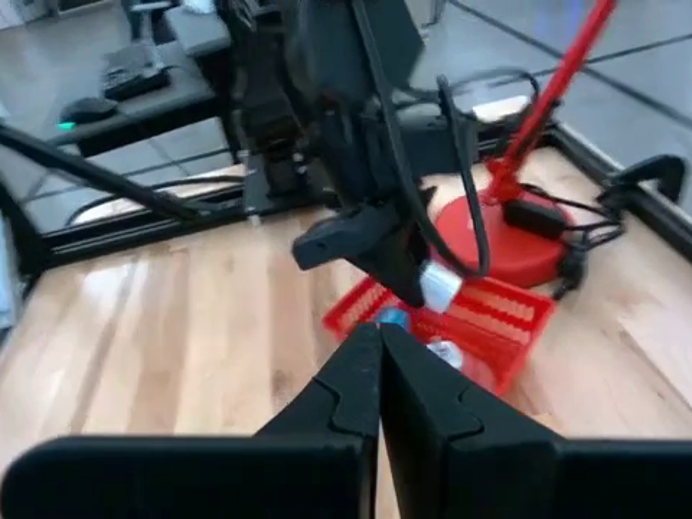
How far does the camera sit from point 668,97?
8.095 ft

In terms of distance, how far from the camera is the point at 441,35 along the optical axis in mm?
3937

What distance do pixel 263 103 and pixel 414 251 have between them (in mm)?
286

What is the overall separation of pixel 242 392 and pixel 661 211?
45.1cm

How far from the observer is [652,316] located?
0.401 m

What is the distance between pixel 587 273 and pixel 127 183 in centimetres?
54.2

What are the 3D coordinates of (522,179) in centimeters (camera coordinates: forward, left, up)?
(59.3, -22.2, 10.0)

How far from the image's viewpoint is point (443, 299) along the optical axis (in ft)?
1.159

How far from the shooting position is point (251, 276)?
21.47 inches

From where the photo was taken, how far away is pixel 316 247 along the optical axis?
0.284m

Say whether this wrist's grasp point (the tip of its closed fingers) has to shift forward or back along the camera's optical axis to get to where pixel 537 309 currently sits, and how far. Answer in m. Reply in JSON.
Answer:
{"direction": "forward", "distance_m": 0.259}

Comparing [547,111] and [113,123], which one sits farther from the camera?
[113,123]

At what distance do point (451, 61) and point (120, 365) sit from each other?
3519 millimetres

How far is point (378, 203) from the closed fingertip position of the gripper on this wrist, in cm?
22.0

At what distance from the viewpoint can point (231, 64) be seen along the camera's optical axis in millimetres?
919

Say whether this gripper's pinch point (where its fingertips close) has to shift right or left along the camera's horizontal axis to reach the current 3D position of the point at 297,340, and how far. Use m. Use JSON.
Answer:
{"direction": "left", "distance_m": 0.055}

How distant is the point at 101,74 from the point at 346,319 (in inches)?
39.37

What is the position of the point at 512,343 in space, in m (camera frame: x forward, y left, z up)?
(0.396, -0.140, -0.071)

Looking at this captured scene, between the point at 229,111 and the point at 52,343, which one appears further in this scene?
the point at 229,111

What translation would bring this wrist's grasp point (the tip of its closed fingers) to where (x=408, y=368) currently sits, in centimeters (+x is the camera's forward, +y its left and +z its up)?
(-2.8, -0.3, 0.0)

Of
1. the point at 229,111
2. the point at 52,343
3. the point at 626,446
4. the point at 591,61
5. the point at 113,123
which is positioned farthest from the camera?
the point at 591,61

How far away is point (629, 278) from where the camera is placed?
43.6 centimetres

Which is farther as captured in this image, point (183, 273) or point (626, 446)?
point (183, 273)

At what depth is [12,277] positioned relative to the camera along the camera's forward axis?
578 mm

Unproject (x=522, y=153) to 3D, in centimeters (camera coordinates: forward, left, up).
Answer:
(45.9, -17.2, 10.3)

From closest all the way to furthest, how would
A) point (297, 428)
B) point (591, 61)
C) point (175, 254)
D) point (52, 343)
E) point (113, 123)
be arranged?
point (297, 428) < point (52, 343) < point (175, 254) < point (113, 123) < point (591, 61)

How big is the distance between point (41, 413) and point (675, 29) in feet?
13.102
